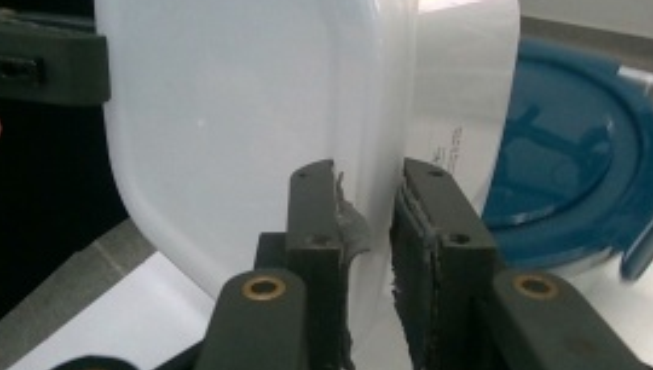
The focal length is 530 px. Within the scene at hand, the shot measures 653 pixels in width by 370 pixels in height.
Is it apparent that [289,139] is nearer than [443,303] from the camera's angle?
No

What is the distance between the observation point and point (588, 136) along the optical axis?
219mm

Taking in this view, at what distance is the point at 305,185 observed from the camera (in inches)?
3.88

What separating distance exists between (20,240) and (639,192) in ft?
4.936

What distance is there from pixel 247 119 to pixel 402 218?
7.9cm

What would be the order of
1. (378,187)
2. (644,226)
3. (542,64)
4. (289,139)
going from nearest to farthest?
(378,187), (289,139), (644,226), (542,64)

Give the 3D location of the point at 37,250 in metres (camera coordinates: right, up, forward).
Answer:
(-0.787, -0.178, 1.422)

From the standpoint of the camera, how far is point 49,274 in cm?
149.9

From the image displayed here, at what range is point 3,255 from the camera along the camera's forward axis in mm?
1352

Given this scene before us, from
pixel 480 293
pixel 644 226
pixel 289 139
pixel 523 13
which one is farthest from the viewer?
pixel 523 13

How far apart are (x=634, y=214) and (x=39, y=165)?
141.0 centimetres

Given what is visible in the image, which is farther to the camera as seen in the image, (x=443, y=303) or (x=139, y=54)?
(x=139, y=54)

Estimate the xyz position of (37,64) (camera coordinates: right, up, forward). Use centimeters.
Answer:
(-10.4, 4.4, 18.7)

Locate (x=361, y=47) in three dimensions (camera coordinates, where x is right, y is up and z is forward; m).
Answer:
(0.007, 0.027, 0.101)

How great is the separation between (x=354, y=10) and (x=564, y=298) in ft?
0.206

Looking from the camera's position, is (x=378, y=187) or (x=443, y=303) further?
(x=378, y=187)

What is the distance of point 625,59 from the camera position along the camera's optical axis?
164.5 centimetres

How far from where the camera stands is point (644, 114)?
218 millimetres

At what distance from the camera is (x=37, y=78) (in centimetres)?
18.9

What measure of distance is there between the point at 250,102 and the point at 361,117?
0.059 meters

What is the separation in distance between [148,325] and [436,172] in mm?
499

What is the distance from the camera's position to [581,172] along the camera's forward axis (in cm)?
20.6

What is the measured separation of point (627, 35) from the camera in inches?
63.24
